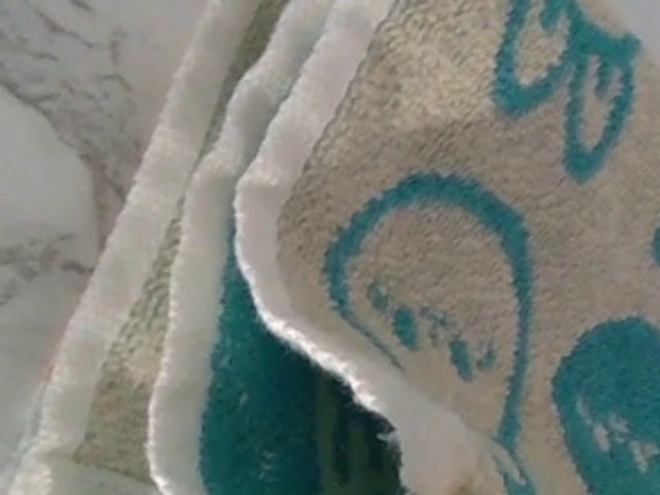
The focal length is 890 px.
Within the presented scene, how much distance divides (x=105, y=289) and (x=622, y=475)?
0.371 ft

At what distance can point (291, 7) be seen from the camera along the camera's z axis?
0.116 metres

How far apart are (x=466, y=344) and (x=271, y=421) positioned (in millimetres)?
43

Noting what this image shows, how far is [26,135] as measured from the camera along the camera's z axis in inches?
4.75

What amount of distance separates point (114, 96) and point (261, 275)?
0.114 feet

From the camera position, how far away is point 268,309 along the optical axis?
0.360 ft

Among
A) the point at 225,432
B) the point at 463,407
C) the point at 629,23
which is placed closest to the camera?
the point at 225,432

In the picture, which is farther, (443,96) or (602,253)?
(602,253)

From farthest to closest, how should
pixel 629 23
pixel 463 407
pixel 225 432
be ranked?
pixel 629 23 > pixel 463 407 > pixel 225 432

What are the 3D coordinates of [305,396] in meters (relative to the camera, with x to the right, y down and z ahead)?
(-0.003, 0.019, 0.116)

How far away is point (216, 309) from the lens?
0.362 ft

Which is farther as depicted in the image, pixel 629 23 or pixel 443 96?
pixel 629 23

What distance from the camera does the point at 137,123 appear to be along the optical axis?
12.9 cm

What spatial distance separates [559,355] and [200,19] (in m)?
0.084

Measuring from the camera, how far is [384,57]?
121 millimetres

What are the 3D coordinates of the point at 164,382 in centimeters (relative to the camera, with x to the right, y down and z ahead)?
(-1.9, 1.6, 10.6)

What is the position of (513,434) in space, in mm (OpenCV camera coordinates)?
(32, 33, 152)

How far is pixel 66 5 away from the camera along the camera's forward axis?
4.80 inches

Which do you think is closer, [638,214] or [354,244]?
[354,244]

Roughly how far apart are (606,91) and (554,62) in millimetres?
15

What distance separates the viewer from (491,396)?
0.487ft

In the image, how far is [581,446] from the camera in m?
0.167
